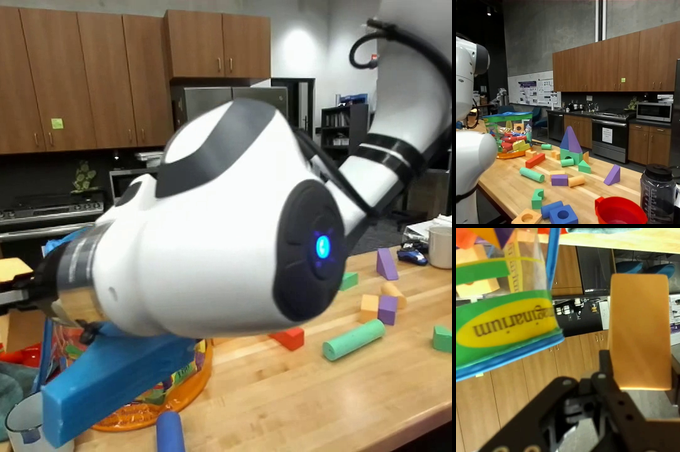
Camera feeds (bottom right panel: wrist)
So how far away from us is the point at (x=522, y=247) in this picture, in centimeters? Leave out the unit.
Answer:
18.5
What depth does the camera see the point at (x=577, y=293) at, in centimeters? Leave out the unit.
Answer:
291.4
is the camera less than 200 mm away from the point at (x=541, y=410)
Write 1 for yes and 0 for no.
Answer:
1
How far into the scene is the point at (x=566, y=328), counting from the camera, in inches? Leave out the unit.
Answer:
126.1
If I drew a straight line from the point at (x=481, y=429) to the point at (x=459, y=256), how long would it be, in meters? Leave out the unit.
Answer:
2.694
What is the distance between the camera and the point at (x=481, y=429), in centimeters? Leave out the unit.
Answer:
252.7
